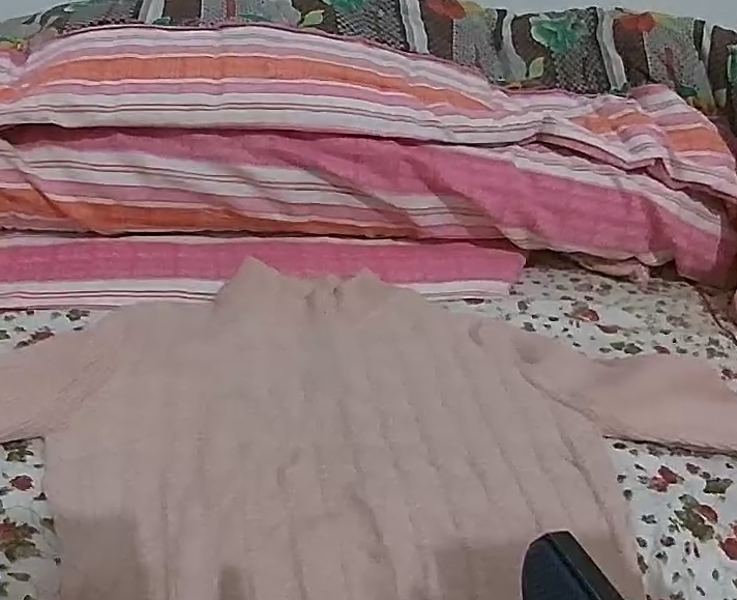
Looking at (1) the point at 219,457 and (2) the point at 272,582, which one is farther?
(1) the point at 219,457

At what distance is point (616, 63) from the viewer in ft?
2.43

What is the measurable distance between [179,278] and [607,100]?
558mm

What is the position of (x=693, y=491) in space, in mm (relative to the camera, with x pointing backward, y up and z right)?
(-406, -130, 241)

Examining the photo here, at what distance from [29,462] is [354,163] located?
402 mm

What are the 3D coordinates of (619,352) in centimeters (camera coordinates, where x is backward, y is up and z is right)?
(-57.7, -4.6, 24.3)

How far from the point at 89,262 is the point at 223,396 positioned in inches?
9.04

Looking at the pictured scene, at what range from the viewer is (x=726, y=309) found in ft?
2.37

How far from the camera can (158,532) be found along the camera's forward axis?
0.32 m

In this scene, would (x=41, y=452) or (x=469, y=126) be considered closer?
(x=41, y=452)

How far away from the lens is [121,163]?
559mm

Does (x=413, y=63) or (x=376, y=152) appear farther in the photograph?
(x=413, y=63)

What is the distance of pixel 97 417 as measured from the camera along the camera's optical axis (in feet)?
1.30

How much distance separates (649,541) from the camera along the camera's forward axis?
1.164 ft

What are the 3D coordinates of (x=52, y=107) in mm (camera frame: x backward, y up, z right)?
(-521, 187, -286)

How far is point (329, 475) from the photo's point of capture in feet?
1.24

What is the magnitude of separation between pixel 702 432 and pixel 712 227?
370mm

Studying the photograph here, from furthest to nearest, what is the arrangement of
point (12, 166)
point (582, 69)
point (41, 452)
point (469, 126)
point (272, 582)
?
point (582, 69) > point (469, 126) > point (12, 166) > point (41, 452) > point (272, 582)

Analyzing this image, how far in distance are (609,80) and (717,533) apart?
0.58 m

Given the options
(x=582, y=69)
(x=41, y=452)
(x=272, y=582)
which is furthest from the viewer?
(x=582, y=69)

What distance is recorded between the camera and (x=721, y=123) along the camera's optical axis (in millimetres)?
743

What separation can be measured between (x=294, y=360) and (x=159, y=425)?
0.12 metres

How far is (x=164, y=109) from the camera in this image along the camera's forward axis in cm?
55.1
